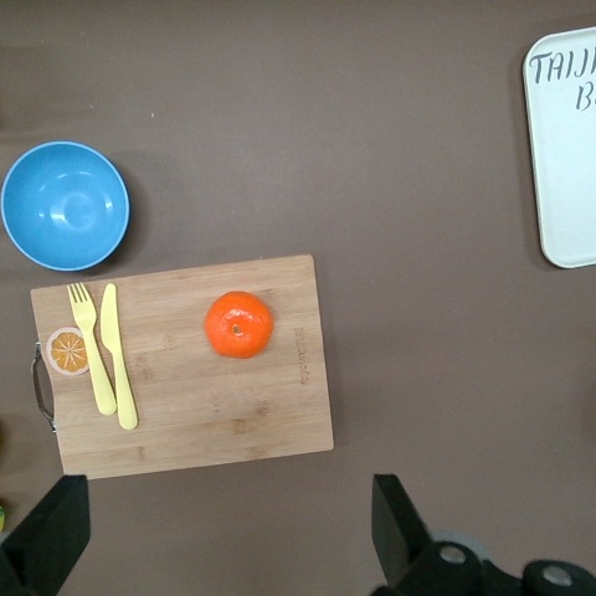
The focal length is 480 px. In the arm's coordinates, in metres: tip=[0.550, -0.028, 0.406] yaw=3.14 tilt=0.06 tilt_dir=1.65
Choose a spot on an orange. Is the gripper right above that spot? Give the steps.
Orange: pixel (240, 323)
Spot straight below the gripper: (251, 315)
Gap right in the image ≈ -0.012 m
Gap up in the image ≈ -0.008 m
Image right, in the arm's axes = (cos(yaw), sin(yaw)) = (cos(3.14), sin(3.14)) = (-1.000, 0.002)
Image up, in the arm's axes = (-sin(yaw), cos(yaw)) = (-0.002, -1.000)
Move = gap right × image right + gap up × image up = -0.012 × (-1.000, 0.002) + (-0.008) × (-0.002, -1.000) = (0.012, 0.008) m
Goal = tip + move = (0.550, -0.028) + (0.012, 0.008) = (0.562, -0.020) m
Length of the move = √(0.012² + 0.008²) = 0.014 m
Lined up (within 0.02 m)? 0.014 < 0.02, so yes
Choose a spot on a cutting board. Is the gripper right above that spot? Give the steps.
Cutting board: pixel (210, 409)
Spot straight below the gripper: (251, 315)
Gap right in the image ≈ -0.053 m
Gap up in the image ≈ -0.122 m
Image right, in the arm's axes = (cos(yaw), sin(yaw)) = (cos(3.14), sin(3.14)) = (-1.000, 0.002)
Image up, in the arm's axes = (-sin(yaw), cos(yaw)) = (-0.002, -1.000)
Move = gap right × image right + gap up × image up = -0.053 × (-1.000, 0.002) + (-0.122) × (-0.002, -1.000) = (0.053, 0.122) m
Goal = tip + move = (0.550, -0.028) + (0.053, 0.122) = (0.603, 0.094) m
Length of the move = √(0.053² + 0.122²) = 0.133 m
Lined up (within 0.02 m)? 0.133 ≥ 0.02, so no
